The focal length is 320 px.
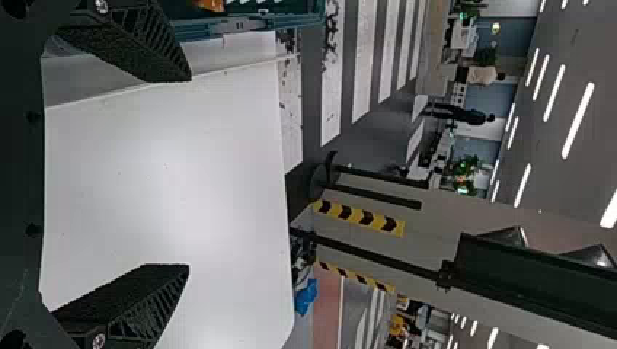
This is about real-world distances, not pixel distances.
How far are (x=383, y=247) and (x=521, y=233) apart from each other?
112.0 cm

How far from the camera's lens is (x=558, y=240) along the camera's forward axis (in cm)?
232.5

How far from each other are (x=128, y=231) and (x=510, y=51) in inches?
600.24

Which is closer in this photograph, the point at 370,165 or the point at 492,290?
the point at 492,290

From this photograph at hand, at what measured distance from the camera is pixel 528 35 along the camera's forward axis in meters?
11.88

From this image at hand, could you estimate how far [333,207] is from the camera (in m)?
2.74

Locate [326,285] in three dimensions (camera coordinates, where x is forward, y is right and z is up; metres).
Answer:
(3.609, 0.207, -1.294)

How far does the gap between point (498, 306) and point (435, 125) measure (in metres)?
10.22

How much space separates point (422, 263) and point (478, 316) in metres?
0.55

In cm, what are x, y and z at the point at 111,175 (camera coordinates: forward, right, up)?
(34.8, -21.9, -0.2)

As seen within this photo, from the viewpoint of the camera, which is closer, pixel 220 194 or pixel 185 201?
pixel 185 201

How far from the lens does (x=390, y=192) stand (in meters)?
3.11

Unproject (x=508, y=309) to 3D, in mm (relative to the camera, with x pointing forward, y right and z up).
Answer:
(2258, 1444, -985)

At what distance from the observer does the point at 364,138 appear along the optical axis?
12.567 feet

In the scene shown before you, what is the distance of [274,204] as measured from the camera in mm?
680

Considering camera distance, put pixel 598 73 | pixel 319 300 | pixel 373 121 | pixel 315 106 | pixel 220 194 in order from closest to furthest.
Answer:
1. pixel 220 194
2. pixel 315 106
3. pixel 319 300
4. pixel 373 121
5. pixel 598 73

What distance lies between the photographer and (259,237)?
65.2 centimetres

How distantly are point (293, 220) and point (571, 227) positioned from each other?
7.167 ft

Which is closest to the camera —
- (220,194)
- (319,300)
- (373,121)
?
(220,194)

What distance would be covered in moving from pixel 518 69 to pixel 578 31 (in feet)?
22.48

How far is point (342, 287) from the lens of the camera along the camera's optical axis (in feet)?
13.80

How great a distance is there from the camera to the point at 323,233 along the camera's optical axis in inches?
113.04

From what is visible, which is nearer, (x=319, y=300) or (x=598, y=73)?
(x=319, y=300)
